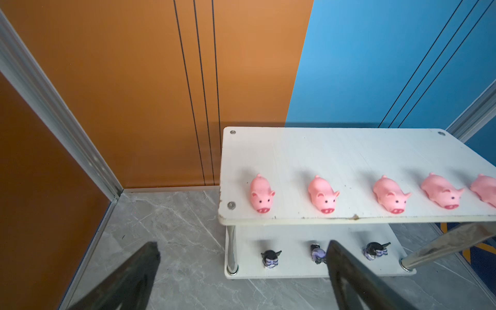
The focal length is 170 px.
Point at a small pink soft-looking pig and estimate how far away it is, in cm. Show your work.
Pixel: (391, 197)
Opposite edges: (383, 205), (398, 185)
Size in pixels = √((398 − 383)² + (205 − 185)²) = 25 px
Actual size ≈ 3.6 cm
Distance = focal length × actual size ÷ size in pixels = 170 × 3.6 ÷ 25 = 24.5 cm
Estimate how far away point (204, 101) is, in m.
0.475
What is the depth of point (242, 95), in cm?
47.1
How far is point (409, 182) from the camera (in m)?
0.287
